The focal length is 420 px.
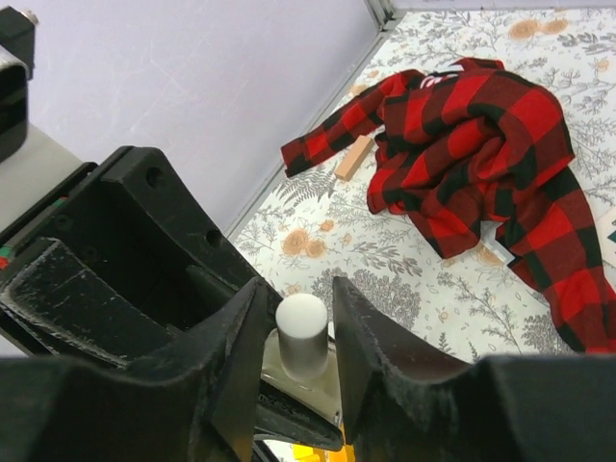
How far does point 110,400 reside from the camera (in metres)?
0.039

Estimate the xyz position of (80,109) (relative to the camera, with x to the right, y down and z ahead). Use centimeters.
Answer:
(-31.8, -17.0, 57.3)

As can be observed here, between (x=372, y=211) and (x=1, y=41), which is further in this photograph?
(x=372, y=211)

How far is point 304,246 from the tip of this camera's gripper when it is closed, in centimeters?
46.6

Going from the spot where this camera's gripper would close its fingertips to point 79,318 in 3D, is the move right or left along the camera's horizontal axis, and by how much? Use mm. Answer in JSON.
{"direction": "left", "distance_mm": 64}

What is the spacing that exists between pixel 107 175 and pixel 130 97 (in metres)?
0.536

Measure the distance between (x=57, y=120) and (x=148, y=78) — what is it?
0.465 ft

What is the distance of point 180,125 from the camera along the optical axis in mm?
673

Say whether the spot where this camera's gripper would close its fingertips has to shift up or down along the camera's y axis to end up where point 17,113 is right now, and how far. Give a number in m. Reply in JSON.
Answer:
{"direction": "up", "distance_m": 0.054}

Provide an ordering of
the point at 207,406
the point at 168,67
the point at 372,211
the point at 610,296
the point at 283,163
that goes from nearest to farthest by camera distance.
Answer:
the point at 207,406 → the point at 610,296 → the point at 372,211 → the point at 168,67 → the point at 283,163

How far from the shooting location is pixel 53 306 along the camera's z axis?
4.57 inches

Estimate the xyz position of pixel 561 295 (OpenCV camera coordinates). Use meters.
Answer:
(0.221, 0.057, 0.364)

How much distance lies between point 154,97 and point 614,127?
1.986 feet

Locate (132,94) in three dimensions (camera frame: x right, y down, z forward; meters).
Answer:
(-0.260, -0.201, 0.610)

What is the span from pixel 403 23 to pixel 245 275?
2.452 feet

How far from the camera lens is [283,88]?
0.769 m

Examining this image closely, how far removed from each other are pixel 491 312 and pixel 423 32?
1.691 feet

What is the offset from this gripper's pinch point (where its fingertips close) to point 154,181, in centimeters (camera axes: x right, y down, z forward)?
(-5.3, -3.8, 0.2)

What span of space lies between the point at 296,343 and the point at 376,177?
45.3 cm

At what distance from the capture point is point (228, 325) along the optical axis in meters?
0.098

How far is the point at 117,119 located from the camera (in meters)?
0.609

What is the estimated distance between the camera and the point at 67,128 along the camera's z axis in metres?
0.572

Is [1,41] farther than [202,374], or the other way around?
[1,41]

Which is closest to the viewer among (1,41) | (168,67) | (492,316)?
(1,41)

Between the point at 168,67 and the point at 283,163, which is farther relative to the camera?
the point at 283,163

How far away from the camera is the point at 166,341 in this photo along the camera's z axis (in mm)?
137

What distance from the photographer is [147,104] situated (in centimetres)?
62.8
